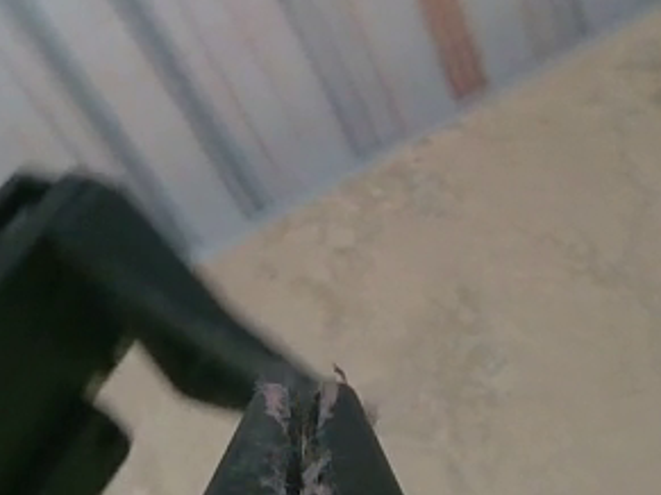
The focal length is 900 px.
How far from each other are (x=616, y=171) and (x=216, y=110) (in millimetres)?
323

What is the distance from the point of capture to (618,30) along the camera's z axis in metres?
0.740

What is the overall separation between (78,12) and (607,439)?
46.4 cm

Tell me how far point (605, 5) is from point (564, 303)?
34.9cm

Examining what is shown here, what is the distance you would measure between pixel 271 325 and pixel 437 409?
151 mm

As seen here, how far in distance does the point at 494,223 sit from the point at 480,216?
1.3 cm

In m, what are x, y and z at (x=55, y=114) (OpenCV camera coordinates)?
(-0.220, -0.106, 0.700)

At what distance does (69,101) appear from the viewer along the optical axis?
2.285 ft

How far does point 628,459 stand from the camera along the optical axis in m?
0.522

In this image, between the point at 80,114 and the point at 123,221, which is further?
the point at 80,114

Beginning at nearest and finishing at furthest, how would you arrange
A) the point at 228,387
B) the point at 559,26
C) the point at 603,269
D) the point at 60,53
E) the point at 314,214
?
the point at 228,387 → the point at 603,269 → the point at 60,53 → the point at 314,214 → the point at 559,26

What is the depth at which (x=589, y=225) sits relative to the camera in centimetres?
62.7

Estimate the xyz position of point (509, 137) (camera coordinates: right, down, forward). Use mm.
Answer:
(142, -88, 708)

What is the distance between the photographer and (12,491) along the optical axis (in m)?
0.215

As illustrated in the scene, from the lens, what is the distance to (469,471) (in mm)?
552

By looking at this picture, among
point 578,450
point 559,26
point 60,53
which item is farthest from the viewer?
point 559,26

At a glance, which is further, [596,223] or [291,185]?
[291,185]

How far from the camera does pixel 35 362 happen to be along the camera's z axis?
20.9 cm

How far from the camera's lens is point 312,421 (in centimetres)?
8.6

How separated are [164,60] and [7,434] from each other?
0.532 m

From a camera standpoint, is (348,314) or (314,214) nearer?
(348,314)

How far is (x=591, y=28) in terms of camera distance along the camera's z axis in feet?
2.697

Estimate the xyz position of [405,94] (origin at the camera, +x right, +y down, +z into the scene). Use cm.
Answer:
(6.8, -13.9, 80.3)
